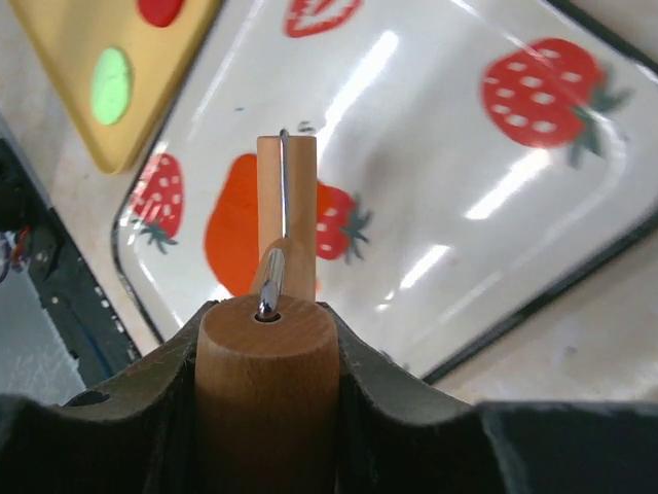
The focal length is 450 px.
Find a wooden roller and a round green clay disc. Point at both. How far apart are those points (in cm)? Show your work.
Wooden roller: pixel (267, 352), depth ≈ 8.7 cm
Round green clay disc: pixel (110, 82), depth ≈ 40.4 cm
Gap across the image ≈ 23.1 cm
Depth gap = 40.4 - 8.7 = 31.7 cm
Straight-line distance = √(gap across the image² + depth gap²) = √(23.1² + 31.7²) = 39.2 cm
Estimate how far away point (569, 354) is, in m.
0.21
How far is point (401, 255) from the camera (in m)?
0.25
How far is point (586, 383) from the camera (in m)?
0.21
